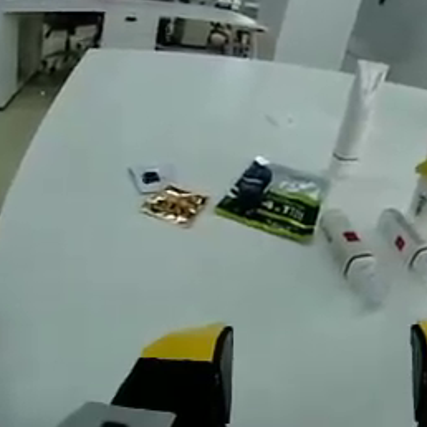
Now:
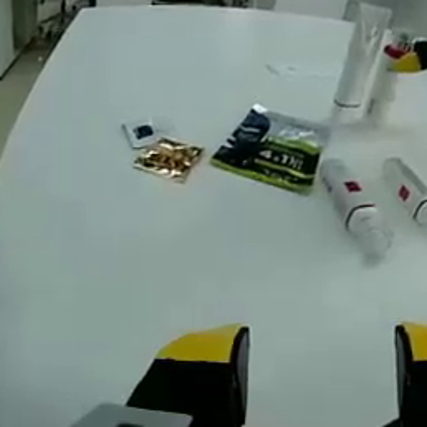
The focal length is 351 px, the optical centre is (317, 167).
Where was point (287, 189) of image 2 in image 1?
[288, 238]
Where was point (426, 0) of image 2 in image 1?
[422, 51]
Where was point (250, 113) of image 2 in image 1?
[253, 164]
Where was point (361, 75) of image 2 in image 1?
[359, 128]
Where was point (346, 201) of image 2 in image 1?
[345, 250]
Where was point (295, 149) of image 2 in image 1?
[296, 201]
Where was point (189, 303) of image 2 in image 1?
hidden
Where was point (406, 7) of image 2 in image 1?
[402, 59]
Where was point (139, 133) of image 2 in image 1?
[146, 178]
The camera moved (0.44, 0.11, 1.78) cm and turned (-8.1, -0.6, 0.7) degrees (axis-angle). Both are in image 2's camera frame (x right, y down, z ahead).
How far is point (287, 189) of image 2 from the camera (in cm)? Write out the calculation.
Match in image 1: (288, 238)
Lens distortion: small
With the camera's turn undone = (288, 238) rotated by (8.1, 0.6, -0.7) degrees = (293, 188)
Disparity in x = 293 - 287 = 6 px, too small to triangulate
Depth by eye ≈ 37.2 cm
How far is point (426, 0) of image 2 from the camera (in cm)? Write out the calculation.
Match in image 1: (422, 51)
Lens distortion: too large to triangulate
Depth by eye ≈ 288.9 cm
